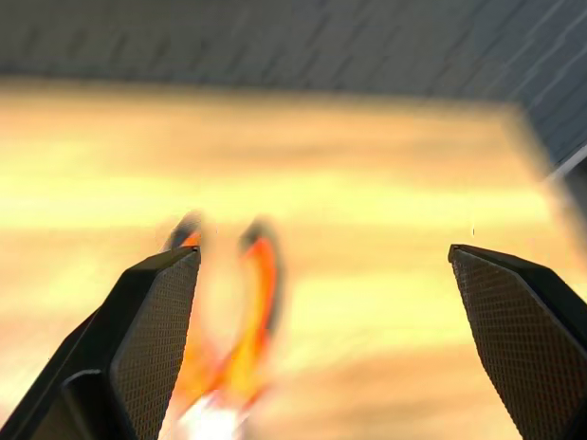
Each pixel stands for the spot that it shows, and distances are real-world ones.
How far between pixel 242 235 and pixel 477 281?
5.55 inches

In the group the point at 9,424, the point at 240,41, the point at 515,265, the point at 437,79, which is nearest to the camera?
the point at 9,424

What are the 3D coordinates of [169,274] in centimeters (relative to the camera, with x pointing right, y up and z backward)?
(-2.7, -1.2, -8.0)

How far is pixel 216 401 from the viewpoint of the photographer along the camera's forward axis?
0.534 ft

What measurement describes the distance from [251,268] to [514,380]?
0.468 ft

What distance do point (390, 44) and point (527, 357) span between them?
312 mm

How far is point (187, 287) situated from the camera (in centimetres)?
9.3

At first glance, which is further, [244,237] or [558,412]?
[244,237]

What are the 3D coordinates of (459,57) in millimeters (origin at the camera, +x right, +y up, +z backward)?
(154, 151, -345)

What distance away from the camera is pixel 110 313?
6.5 centimetres

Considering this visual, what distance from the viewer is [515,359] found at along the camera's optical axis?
75 mm

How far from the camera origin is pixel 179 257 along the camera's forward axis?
9.0cm

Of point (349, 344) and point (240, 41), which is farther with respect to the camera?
point (240, 41)

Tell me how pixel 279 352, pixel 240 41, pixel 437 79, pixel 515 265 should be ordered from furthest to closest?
pixel 437 79 > pixel 240 41 > pixel 279 352 > pixel 515 265

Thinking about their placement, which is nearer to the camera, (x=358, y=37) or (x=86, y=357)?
(x=86, y=357)

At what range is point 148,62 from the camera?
0.983 feet

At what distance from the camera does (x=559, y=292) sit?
70mm

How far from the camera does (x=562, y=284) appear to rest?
0.072m

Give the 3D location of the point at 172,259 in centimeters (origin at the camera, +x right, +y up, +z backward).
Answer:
(-2.9, -0.9, -8.8)

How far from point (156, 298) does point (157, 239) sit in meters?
0.136

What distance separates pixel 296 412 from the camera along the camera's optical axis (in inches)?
6.62

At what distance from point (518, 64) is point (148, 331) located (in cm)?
42.0

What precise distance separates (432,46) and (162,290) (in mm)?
343
